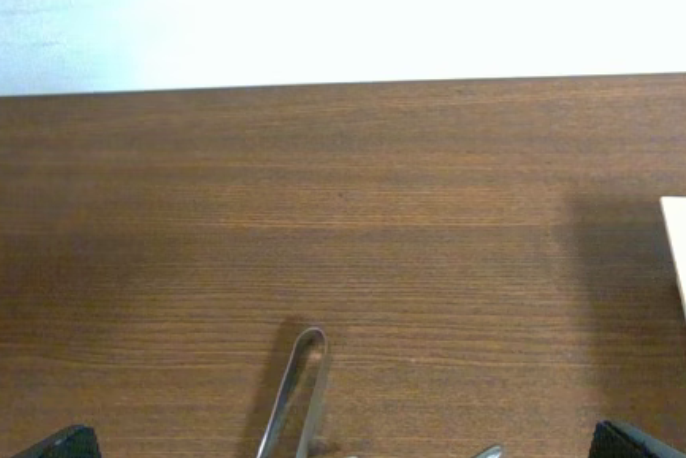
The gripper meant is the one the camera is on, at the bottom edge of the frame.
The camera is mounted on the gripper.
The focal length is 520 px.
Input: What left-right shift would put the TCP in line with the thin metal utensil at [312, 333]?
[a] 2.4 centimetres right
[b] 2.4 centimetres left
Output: b
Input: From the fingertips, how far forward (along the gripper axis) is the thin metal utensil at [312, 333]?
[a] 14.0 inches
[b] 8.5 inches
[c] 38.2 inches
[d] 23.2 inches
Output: b
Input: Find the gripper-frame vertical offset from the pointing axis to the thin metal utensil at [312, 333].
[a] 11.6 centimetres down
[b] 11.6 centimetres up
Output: a
